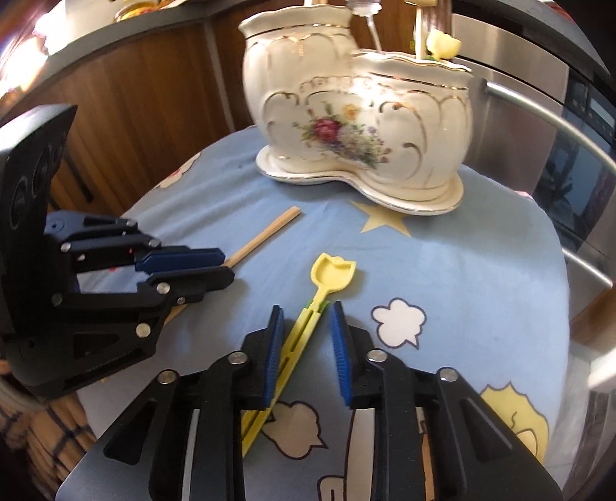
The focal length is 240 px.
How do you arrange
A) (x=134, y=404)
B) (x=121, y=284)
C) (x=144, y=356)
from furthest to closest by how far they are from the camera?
(x=121, y=284) → (x=144, y=356) → (x=134, y=404)

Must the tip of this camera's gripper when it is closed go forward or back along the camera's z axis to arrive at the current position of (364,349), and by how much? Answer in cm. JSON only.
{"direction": "back", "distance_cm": 4.4}

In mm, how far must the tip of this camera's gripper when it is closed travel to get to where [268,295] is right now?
29

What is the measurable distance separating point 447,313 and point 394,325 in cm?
3.5

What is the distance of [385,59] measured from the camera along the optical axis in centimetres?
8.8

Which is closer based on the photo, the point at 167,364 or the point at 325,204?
the point at 167,364

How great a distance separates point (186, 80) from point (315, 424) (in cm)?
57.4

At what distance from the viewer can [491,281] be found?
4.98 inches

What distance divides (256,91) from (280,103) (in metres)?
0.022

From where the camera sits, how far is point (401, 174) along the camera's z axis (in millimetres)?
135

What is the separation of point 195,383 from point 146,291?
0.057m

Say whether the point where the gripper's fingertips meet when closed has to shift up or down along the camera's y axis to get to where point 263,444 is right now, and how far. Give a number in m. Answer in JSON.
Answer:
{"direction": "down", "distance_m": 0.054}

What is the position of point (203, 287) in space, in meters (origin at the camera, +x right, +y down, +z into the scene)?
(-0.061, 0.019, 0.128)

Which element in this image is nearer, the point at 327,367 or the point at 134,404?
the point at 134,404

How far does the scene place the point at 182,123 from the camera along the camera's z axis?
393mm

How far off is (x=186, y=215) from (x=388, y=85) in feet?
0.617

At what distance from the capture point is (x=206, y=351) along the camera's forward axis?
117 millimetres

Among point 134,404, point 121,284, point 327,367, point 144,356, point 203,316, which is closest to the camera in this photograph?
point 134,404

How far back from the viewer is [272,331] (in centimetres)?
9.7

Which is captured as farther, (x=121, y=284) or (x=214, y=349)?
(x=121, y=284)

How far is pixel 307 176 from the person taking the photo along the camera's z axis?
0.178 m

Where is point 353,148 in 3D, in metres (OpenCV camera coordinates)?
(0.030, -0.071, 0.145)

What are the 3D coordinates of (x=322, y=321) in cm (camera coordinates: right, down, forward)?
(0.7, 3.6, 12.6)

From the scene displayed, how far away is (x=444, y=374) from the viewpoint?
2.53 inches

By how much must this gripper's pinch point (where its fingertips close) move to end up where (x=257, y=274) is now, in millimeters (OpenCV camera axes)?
(-34, -24, 20)

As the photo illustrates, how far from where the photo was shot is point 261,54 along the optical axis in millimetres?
111

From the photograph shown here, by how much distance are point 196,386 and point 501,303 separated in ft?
0.569
